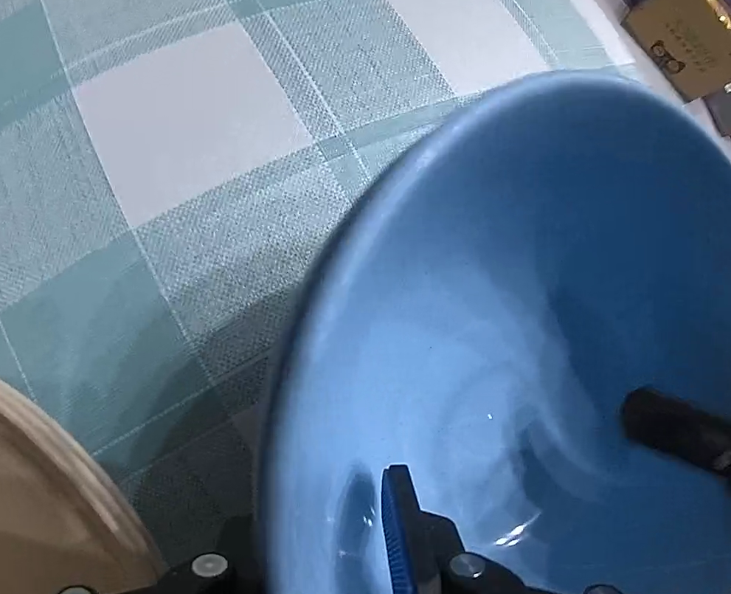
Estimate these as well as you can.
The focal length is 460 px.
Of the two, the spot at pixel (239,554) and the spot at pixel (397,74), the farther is the spot at pixel (397,74).
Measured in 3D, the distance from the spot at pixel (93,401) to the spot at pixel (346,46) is 17.9 cm.
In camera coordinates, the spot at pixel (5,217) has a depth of 13.1 cm.
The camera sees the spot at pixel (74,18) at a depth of 14.7 cm.
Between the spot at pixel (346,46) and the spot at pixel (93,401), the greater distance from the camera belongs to the spot at pixel (346,46).
